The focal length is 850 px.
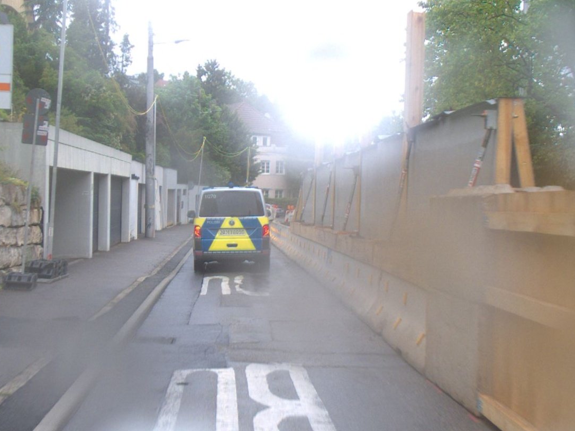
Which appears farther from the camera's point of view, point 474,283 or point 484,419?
point 474,283

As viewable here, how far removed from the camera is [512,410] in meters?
6.02

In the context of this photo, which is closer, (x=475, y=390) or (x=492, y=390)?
(x=492, y=390)

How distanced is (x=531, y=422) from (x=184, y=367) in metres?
3.45

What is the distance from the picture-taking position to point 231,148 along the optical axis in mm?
73504

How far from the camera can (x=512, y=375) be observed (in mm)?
6150

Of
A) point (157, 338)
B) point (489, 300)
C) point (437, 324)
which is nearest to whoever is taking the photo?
point (489, 300)

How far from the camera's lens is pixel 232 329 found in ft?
34.3

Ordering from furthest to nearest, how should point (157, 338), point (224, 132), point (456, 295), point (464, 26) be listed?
point (224, 132) > point (464, 26) > point (157, 338) > point (456, 295)

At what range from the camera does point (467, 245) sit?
6865 millimetres

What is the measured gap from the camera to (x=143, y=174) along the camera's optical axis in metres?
37.2

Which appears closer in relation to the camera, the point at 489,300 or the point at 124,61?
the point at 489,300

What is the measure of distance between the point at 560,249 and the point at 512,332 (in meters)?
0.99

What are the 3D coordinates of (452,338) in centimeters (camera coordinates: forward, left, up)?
(724, -138, -98)

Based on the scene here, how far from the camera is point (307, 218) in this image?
24.2 meters

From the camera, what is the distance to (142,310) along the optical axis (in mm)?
11216

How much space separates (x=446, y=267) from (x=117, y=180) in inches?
923

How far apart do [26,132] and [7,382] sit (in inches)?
317

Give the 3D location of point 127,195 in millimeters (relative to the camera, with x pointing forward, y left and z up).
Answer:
(31543, 5944, 694)

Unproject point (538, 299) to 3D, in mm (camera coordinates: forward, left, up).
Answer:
(5452, -1573, -503)

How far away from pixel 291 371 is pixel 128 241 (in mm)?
22858

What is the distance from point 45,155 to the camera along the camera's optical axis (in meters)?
16.8

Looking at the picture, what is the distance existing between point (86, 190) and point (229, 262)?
14.3 ft
